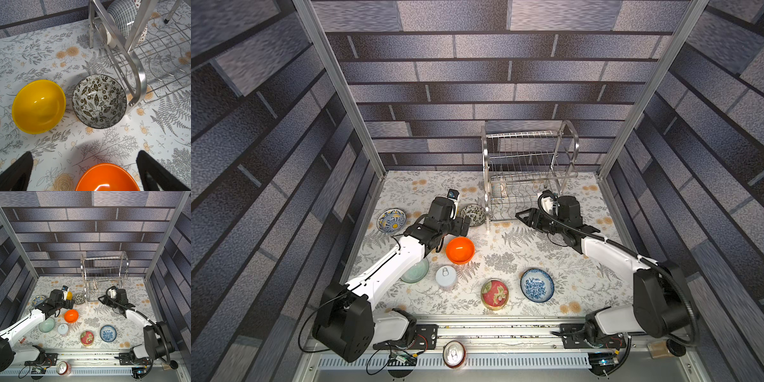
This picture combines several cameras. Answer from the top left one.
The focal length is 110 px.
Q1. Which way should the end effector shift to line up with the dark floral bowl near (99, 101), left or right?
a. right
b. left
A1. a

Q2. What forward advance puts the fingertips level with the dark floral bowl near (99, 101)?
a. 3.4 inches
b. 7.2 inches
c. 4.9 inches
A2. b

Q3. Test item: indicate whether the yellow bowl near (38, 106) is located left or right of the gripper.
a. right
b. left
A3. b

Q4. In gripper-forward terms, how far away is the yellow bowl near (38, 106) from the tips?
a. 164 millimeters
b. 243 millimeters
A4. a

